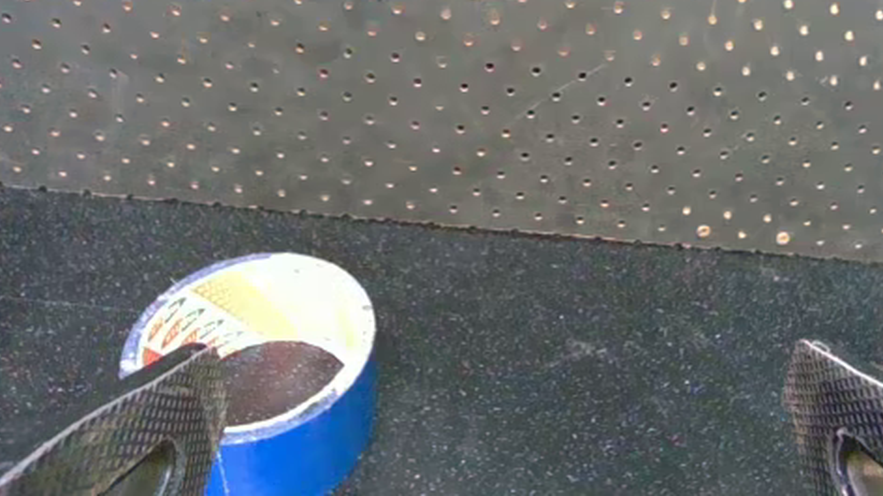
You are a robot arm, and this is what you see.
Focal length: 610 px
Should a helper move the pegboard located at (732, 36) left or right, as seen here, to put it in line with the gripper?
Left
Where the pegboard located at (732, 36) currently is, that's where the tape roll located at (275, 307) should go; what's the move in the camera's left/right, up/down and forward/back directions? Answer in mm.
226 mm right, 134 mm up, 50 mm forward
